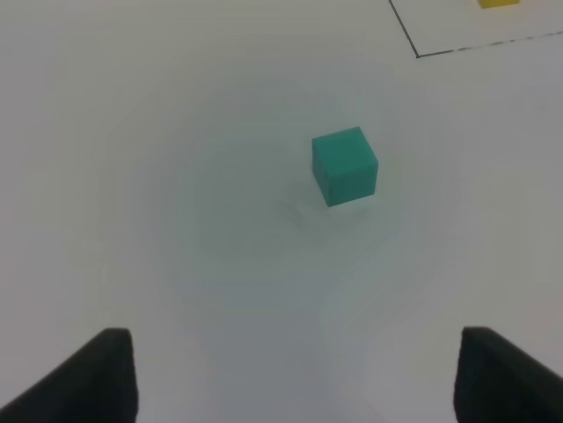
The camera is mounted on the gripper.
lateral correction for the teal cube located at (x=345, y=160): right
